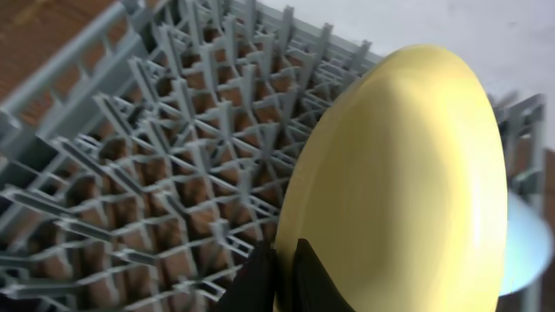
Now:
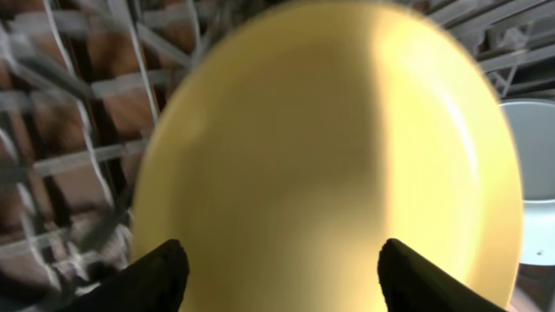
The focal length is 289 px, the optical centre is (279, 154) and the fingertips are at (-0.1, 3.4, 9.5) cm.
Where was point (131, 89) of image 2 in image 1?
[204, 207]
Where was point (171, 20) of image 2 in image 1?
[223, 169]
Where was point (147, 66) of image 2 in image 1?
[214, 195]
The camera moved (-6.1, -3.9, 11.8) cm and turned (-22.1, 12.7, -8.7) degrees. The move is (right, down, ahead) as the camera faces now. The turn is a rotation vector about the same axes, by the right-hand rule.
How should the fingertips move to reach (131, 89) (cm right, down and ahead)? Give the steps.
Match in image 1: (204, 207)
Lens distortion: small, but the point shifts too little to triangulate reliably
Estimated depth ≈ 17.7 cm
Right of the camera = (x - centre x) · depth / focal length = (131 - 279) · 17.7 / 289 = -9.1 cm
Down from the camera = (y - centre y) · depth / focal length = (89 - 154) · 17.7 / 289 = -4.0 cm
From the fingertips = (right, down, depth) - fingertips = (-9.1, -4.0, 17.7) - (-0.1, 3.4, 9.5) = (-9.0, -7.4, 8.2) cm
Between the fingers? no
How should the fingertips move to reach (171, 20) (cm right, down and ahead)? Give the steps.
Match in image 1: (223, 169)
Lens distortion: small, but the point shifts too little to triangulate reliably
Estimated depth ≈ 18.2 cm
Right of the camera = (x - centre x) · depth / focal length = (171 - 279) · 18.2 / 289 = -6.8 cm
Down from the camera = (y - centre y) · depth / focal length = (20 - 154) · 18.2 / 289 = -8.4 cm
From the fingertips = (right, down, depth) - fingertips = (-6.8, -8.4, 18.2) - (-0.1, 3.4, 9.5) = (-6.7, -11.8, 8.7) cm
Between the fingers? no
